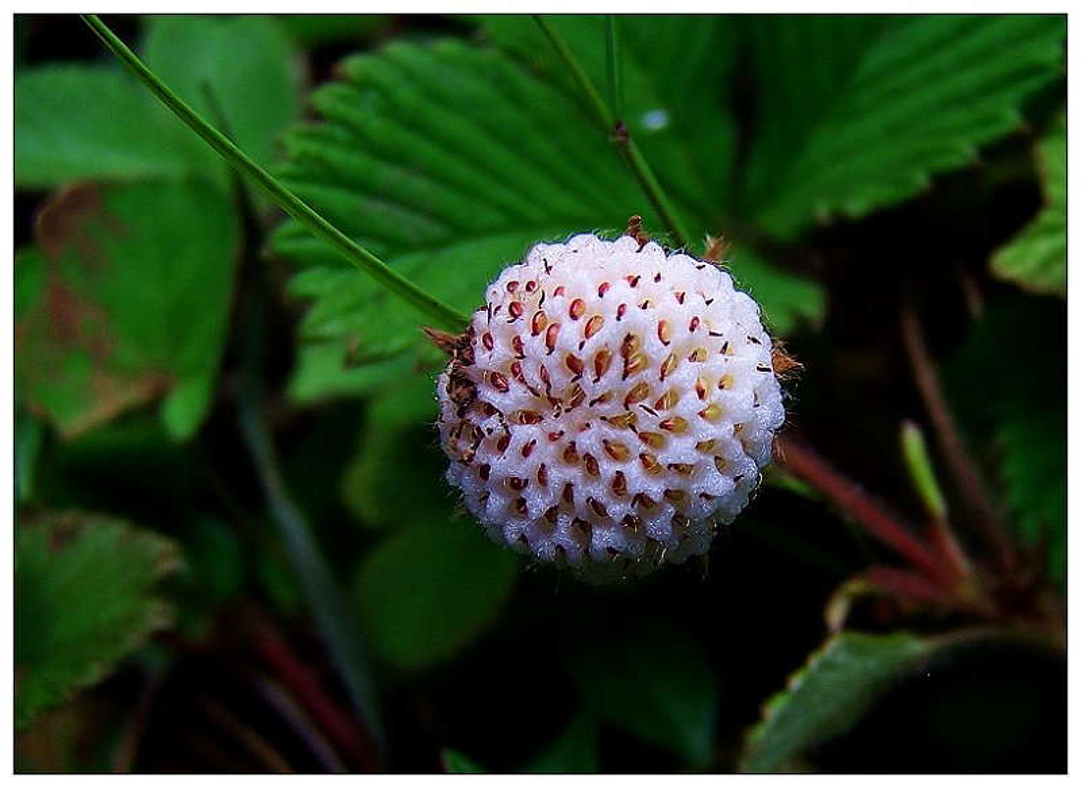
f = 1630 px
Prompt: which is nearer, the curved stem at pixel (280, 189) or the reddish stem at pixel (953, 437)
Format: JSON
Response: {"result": "curved stem"}

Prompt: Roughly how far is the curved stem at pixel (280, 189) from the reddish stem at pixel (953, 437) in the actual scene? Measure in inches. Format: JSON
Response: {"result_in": 1.6}

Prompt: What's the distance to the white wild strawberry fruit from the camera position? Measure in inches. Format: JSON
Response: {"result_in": 2.4}

